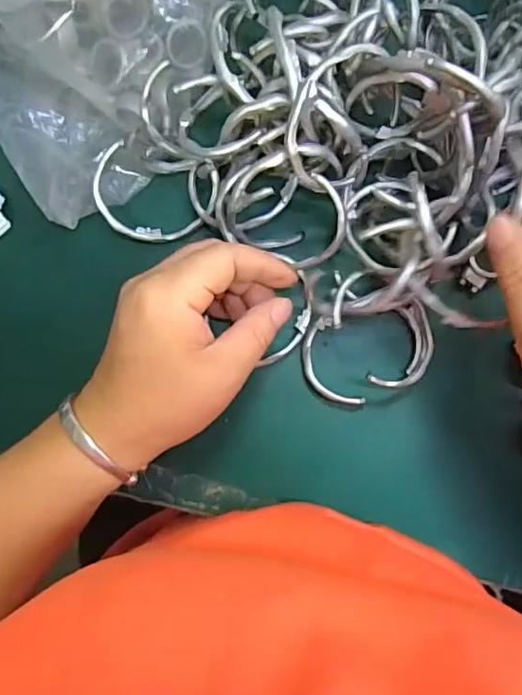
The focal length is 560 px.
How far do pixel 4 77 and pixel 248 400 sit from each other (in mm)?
227

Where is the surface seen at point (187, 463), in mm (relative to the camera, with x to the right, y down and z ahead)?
(-42, 66, 316)

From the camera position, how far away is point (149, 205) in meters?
0.326

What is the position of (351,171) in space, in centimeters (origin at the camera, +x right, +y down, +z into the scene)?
(4.7, -9.1, 29.0)

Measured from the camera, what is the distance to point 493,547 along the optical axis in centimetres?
31.3

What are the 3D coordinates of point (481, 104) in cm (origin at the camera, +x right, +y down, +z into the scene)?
(9.5, -10.5, 24.1)

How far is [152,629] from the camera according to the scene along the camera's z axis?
7.37 inches

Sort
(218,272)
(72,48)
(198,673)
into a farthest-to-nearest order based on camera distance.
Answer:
(72,48) → (218,272) → (198,673)

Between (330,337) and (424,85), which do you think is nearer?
(424,85)

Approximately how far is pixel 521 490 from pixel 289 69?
0.844 ft

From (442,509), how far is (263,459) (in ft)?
0.345

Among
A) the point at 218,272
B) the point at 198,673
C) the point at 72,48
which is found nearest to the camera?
the point at 198,673

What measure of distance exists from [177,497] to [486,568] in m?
0.178

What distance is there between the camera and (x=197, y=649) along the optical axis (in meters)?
0.180

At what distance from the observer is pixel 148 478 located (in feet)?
1.034

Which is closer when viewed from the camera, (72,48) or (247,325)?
(247,325)

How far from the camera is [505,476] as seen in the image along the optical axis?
1.049 ft

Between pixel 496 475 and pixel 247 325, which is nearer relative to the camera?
pixel 247 325

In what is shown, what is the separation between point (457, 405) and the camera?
12.65 inches

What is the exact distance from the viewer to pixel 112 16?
12.06 inches

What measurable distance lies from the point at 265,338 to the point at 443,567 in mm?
143

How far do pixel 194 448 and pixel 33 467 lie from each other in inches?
3.46

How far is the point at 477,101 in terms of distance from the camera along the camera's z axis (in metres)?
0.241
